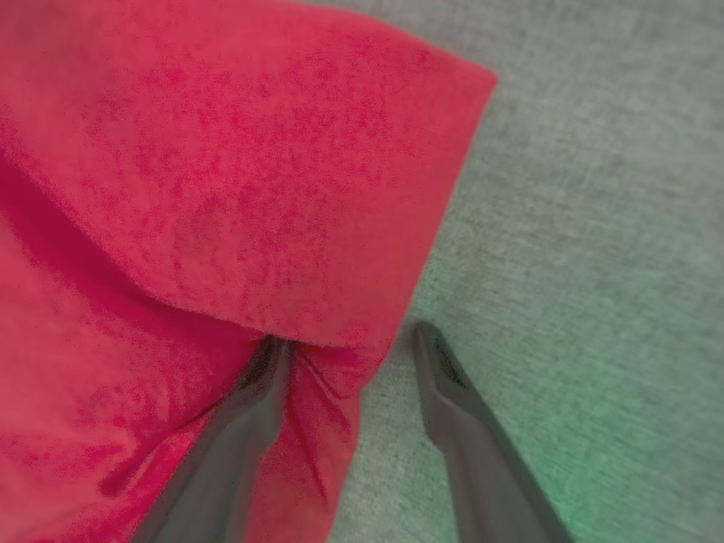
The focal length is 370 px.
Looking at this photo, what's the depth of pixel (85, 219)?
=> 9.3 centimetres
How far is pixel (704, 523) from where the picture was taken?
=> 8.2 centimetres
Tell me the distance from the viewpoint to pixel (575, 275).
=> 7.9 centimetres
